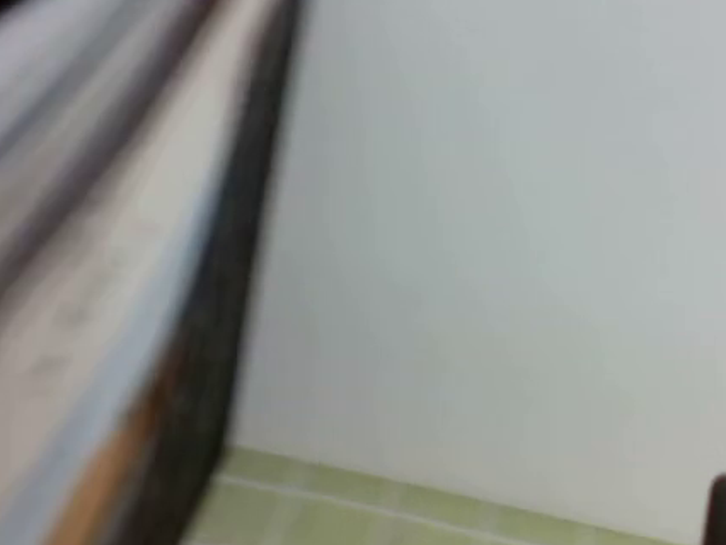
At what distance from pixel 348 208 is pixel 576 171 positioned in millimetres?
105

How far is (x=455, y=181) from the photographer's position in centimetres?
45.5

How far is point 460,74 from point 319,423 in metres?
0.21

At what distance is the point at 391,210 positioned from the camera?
471 mm

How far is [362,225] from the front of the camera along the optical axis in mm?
479

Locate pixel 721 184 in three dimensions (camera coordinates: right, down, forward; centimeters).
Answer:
(14.8, -3.6, 42.8)

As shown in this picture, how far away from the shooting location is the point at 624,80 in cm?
41.6

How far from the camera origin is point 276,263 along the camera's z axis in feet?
1.65

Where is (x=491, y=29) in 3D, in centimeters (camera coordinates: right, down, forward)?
(5.2, -9.9, 41.8)

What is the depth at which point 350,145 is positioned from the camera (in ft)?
1.51

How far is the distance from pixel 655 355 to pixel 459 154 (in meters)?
0.14

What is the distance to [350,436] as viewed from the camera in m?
0.54

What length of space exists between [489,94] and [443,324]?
0.12m

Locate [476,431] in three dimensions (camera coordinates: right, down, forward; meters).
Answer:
(0.058, 0.082, 0.532)

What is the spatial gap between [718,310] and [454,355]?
125 millimetres

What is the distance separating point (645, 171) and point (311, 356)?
19.3 cm

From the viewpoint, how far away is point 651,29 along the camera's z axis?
1.322 ft

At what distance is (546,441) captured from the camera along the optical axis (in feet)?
1.73
